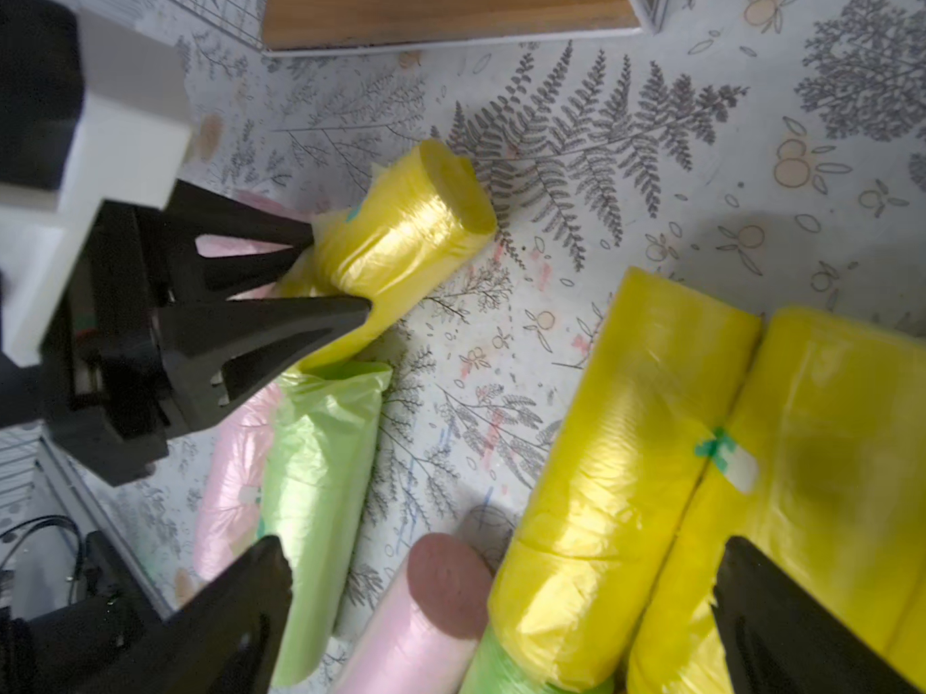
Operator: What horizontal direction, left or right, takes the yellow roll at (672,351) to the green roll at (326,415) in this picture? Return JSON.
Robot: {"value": "left"}
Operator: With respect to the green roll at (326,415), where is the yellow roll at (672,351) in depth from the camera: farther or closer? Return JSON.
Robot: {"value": "closer"}
